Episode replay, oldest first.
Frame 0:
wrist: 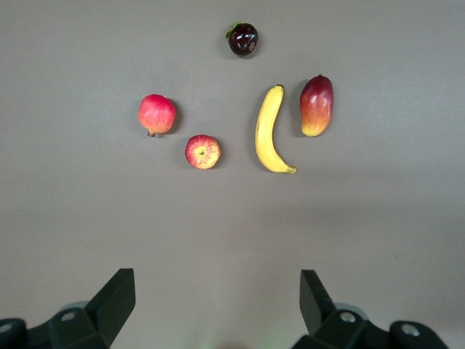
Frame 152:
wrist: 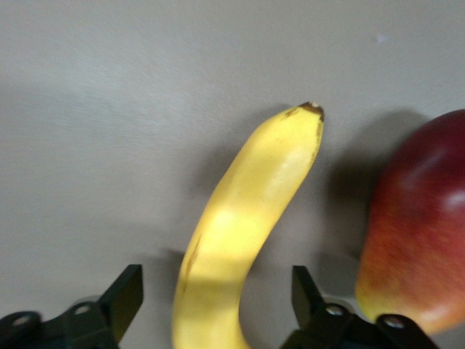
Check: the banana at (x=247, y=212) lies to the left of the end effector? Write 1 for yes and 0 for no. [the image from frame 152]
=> 0
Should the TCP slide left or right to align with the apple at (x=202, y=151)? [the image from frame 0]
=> Left.
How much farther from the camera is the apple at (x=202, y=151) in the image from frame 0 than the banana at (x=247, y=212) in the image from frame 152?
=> 44.1 cm.
